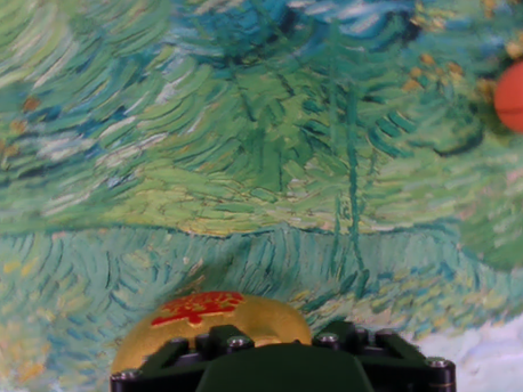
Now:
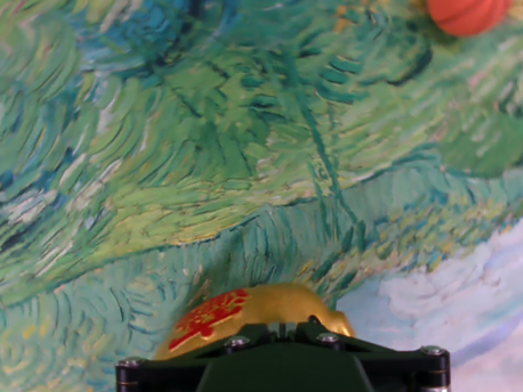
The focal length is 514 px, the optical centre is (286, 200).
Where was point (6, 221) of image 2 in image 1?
[35, 152]
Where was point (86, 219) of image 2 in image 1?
[111, 177]
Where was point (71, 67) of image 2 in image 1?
[155, 35]
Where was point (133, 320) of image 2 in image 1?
[116, 290]
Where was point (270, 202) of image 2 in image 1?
[288, 221]
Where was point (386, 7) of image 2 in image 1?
[456, 83]
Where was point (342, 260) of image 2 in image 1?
[336, 300]
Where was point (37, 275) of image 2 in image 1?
[42, 214]
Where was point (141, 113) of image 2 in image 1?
[201, 98]
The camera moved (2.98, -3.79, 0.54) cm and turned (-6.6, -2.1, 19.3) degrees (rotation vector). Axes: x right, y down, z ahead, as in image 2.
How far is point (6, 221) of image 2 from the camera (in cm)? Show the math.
In image 1: (35, 152)
Lens distortion: small
Corrected for the turn = (35, 152) rotated by (6.6, 2.1, -19.3) degrees = (44, 176)
Disparity in y = 176 - 221 = -45 px
Pixels from centre = 176 - 200 = -24 px
Depth = (focal length × move down - pixels from centre × move ahead) / disparity = (514 × (-3.79) - (-24) × 0.54) / (-45) = (-1948.06 - (-12.96)) / (-45) = -1935.1 / (-45) = 43.0 cm
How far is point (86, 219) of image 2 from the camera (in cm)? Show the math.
In image 1: (111, 177)
Lens distortion: small
Corrected for the turn = (111, 177) rotated by (6.6, 2.1, -19.3) degrees = (123, 175)
Disparity in y = 175 - 219 = -44 px
Pixels from centre = 175 - 200 = -25 px
Depth = (focal length × move down - pixels from centre × move ahead) / disparity = (514 × (-3.79) - (-25) × 0.54) / (-44) = (-1948.06 - (-13.5)) / (-44) = -1934.56 / (-44) = 44.0 cm
